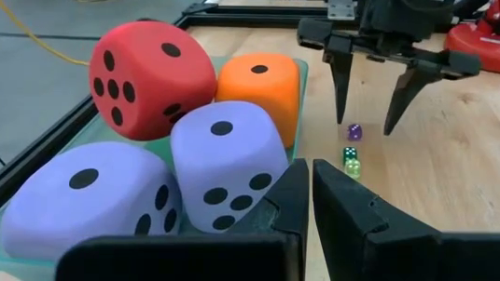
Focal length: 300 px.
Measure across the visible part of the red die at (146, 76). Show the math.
Real size ≈ 10.6 cm
Endpoints: (100, 113), (194, 39)
Size in pixels = √((194 − 100)² + (113 − 39)²) = 120 px
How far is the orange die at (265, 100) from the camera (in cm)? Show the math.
Real size ≈ 7.8 cm
Endpoints: (215, 100), (298, 100)
Size in pixels = 298 − 215 = 83 px
Depth = focal length × real size ÷ size in pixels = 300 × 7.8 ÷ 83 = 28.2 cm
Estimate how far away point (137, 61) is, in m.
0.227
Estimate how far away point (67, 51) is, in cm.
243.0
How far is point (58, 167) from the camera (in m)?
0.196
